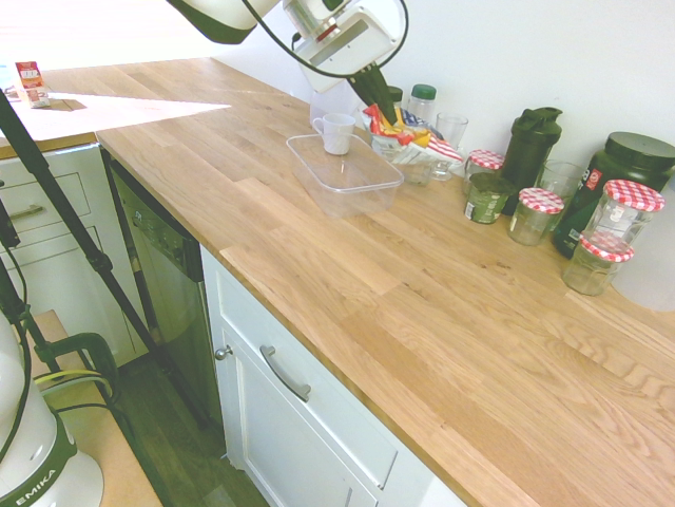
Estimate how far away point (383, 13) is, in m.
0.539
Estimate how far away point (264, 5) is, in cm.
51.1
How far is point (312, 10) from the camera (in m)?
0.562
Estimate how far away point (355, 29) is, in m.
0.572
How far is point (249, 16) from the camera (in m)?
0.515
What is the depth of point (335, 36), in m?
0.601
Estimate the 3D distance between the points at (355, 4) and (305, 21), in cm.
8.1
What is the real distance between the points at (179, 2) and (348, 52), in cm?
23.6
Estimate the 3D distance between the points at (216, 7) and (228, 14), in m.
0.015
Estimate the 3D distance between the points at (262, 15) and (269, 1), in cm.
2.3
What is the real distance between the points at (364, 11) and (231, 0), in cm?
16.6
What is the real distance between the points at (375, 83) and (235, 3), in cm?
22.9
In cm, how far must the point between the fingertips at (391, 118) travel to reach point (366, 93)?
5.8
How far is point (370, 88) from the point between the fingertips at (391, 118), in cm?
6.2
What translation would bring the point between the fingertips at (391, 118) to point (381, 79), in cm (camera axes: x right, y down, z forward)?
-2.1, -4.8, -3.6
